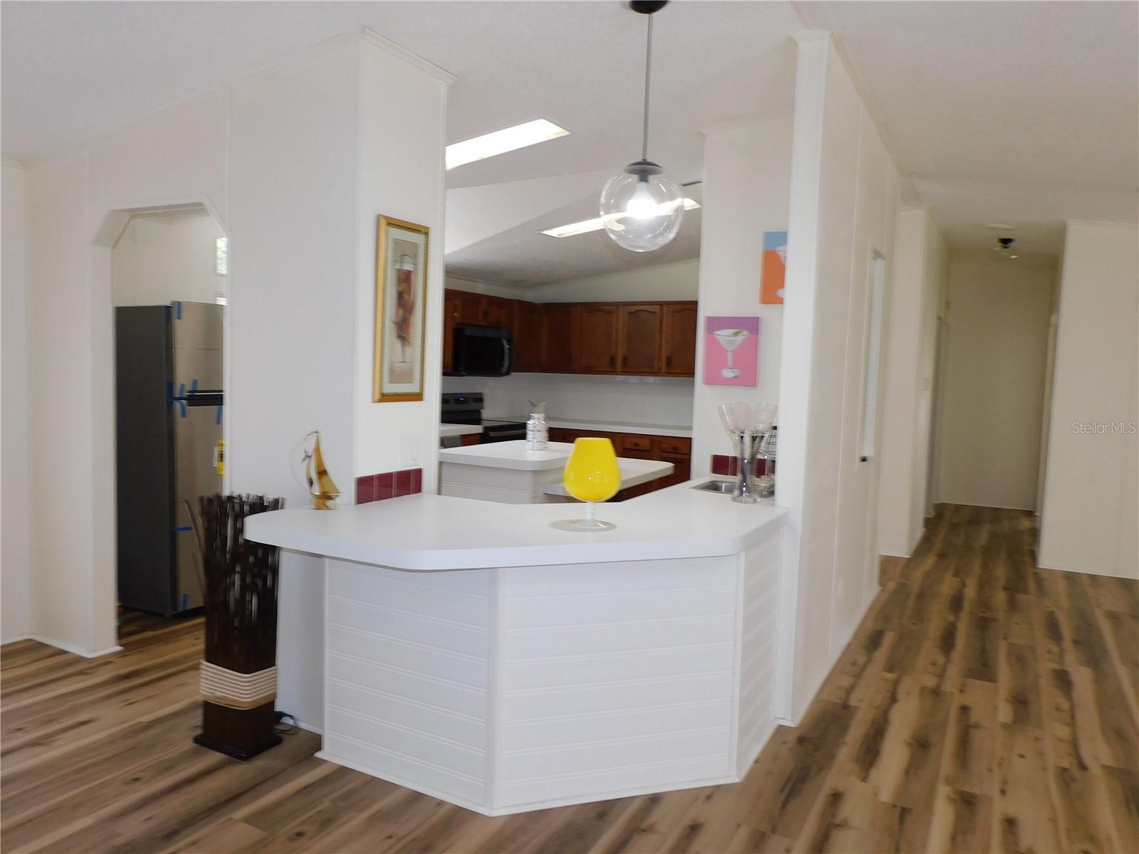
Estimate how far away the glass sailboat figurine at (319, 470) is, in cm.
284.6
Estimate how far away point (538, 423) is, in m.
5.10
